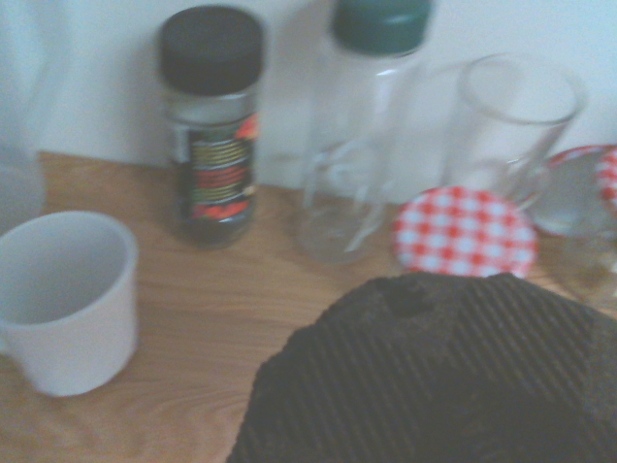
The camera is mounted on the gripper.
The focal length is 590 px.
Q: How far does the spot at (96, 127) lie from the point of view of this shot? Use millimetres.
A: 487 mm
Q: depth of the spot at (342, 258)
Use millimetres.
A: 437 mm
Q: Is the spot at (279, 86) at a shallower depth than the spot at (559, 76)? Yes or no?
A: no
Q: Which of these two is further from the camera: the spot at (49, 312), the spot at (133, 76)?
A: the spot at (133, 76)
